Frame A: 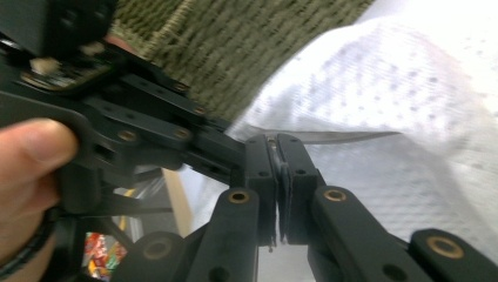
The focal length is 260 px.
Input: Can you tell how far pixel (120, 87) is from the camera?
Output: 131 millimeters
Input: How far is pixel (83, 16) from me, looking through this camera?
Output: 105 millimeters
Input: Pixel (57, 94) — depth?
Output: 102 millimeters
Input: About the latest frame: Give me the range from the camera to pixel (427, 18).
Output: 191 millimeters
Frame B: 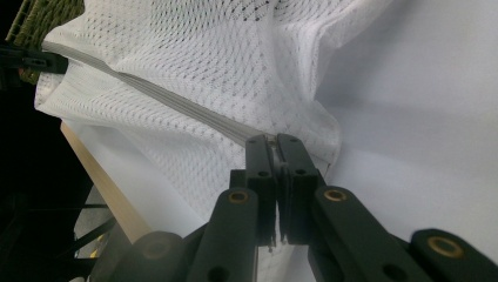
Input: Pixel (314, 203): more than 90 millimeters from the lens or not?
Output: no
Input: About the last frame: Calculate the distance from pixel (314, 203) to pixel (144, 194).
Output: 245 millimeters
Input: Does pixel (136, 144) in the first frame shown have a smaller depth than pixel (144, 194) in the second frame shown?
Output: yes
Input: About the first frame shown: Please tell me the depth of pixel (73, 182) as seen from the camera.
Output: 144 millimeters
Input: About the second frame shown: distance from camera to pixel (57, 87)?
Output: 306 millimeters
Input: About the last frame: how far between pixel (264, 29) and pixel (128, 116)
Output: 137 millimeters
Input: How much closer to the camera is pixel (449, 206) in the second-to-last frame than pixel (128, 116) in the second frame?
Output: 76 millimeters
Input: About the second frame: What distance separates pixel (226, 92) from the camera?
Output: 168 millimeters
